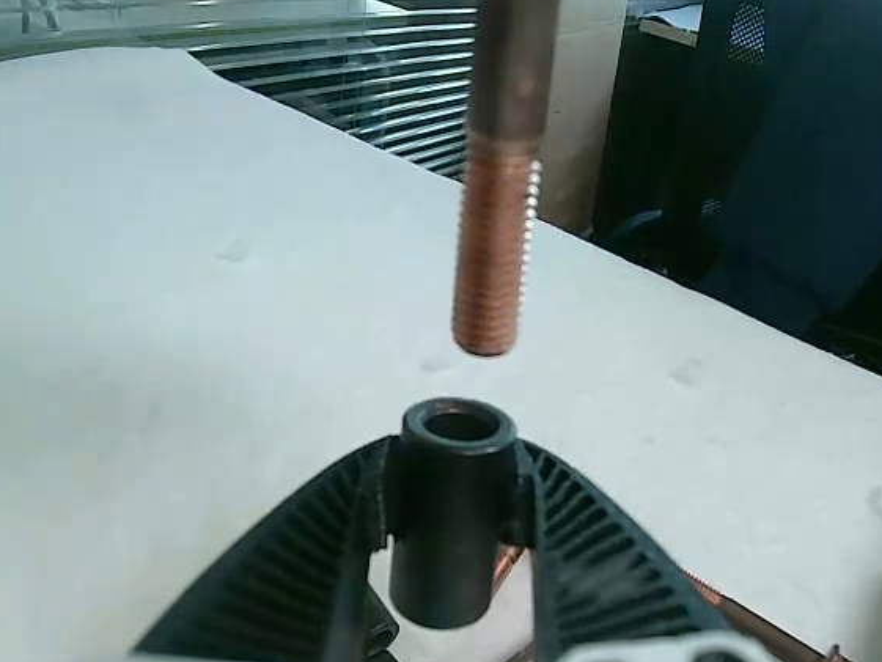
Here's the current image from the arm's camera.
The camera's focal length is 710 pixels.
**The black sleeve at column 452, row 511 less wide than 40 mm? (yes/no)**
yes

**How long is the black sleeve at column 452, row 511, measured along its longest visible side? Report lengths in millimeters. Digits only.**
43

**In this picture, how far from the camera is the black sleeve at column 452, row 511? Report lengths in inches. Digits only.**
4.8

